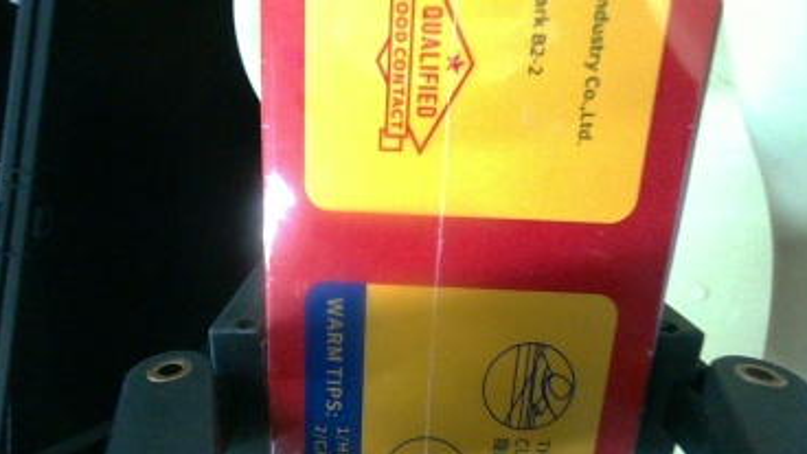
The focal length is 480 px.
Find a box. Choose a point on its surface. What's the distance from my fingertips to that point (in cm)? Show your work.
Where the fingertips would meet: pixel (420, 290), depth ≈ 11.2 cm
Box: pixel (479, 264), depth ≈ 6.3 cm
Ahead = object depth − fingertip depth = 6.3 − 11.2 = -4.9 cm
Right of the fingertips ≈ 0.4 cm
Down from the fingertips ≈ -0.6 cm
Total distance = √(ahead² + right² + down²) = √((-4.9)² + 0.4² + (-0.6)²) = 5.0 cm
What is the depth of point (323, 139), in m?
0.059
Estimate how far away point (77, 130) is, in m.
0.707
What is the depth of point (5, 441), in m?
0.705
